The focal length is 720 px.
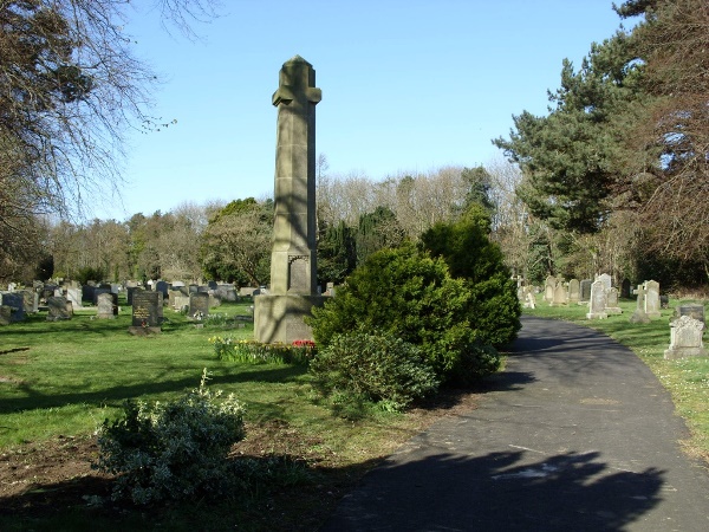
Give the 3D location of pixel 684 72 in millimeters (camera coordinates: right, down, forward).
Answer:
(7794, -4559, 17016)

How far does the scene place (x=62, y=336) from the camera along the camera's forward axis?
20.3 m

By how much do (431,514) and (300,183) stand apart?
34.8ft

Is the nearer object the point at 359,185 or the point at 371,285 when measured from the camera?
the point at 371,285

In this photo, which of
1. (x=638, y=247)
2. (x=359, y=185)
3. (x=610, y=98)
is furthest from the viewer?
(x=359, y=185)

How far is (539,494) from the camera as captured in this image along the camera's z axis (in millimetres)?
6121

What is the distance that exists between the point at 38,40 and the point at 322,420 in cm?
537

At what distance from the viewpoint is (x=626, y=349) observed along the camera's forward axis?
19109mm

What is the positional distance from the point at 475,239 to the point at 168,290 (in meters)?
24.4

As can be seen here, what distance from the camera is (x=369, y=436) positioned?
8.25 meters

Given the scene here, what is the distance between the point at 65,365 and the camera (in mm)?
13430

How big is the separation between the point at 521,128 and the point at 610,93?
4.03m

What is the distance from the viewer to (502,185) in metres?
67.2

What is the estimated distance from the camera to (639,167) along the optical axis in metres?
18.8

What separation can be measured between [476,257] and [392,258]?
5954 millimetres

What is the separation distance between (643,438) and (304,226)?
28.3 feet

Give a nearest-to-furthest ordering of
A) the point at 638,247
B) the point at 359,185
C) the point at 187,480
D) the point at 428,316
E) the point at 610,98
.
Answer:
the point at 187,480
the point at 428,316
the point at 610,98
the point at 638,247
the point at 359,185

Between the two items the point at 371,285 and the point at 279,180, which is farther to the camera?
the point at 279,180

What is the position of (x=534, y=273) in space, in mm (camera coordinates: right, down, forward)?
(16041, 684, 64188)

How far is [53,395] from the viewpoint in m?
10.2

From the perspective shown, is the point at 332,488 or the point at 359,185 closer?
the point at 332,488

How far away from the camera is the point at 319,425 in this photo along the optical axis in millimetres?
8656

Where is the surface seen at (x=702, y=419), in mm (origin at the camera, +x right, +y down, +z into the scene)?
(4653, 2046, 9641)
